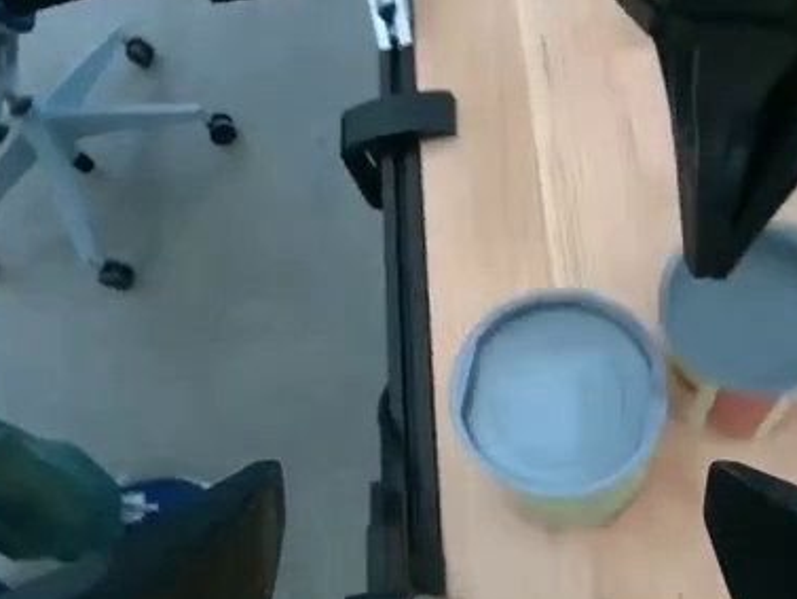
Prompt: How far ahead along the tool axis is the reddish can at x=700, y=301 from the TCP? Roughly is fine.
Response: 129 mm.

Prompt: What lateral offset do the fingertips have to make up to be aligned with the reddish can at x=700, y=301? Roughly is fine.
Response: 78 mm right.

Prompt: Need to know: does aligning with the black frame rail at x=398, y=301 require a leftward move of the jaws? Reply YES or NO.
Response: YES.

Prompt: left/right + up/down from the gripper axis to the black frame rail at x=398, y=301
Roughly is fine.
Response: 30 mm left, 28 mm down.

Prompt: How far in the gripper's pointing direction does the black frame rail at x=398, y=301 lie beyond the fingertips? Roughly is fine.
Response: 216 mm.

